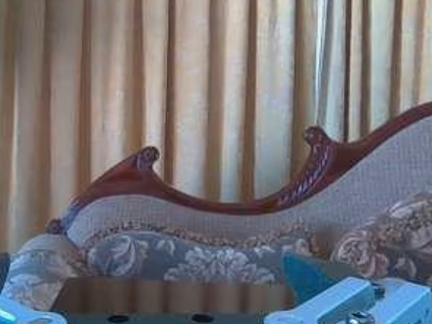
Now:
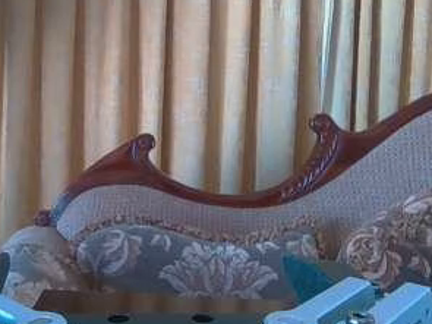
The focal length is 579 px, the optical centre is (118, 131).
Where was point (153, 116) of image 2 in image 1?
[156, 130]
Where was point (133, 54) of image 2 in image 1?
[137, 72]
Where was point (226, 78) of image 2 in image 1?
[225, 93]
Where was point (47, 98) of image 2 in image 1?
[56, 114]
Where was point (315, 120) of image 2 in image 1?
[308, 133]
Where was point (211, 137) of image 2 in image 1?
[212, 149]
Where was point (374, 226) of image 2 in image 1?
[363, 230]
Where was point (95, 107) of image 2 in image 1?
[102, 122]
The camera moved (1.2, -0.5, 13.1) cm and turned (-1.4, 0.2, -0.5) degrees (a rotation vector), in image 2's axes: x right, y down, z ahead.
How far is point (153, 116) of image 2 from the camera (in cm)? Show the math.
Same point in image 1: (156, 130)
Lens distortion: small
Without the rotation = (156, 130) rotated by (1.4, -0.2, 0.5) degrees = (154, 116)
Disparity in x = 154 - 153 = 1 px, too small to triangulate
Depth by eye ≈ 236.8 cm
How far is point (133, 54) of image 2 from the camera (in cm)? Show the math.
Same point in image 1: (137, 72)
Lens distortion: small
Without the rotation = (137, 72) rotated by (1.4, -0.2, 0.5) degrees = (136, 58)
Disparity in y = 58 - 54 = 4 px, too small to triangulate
Depth by eye ≈ 236.4 cm
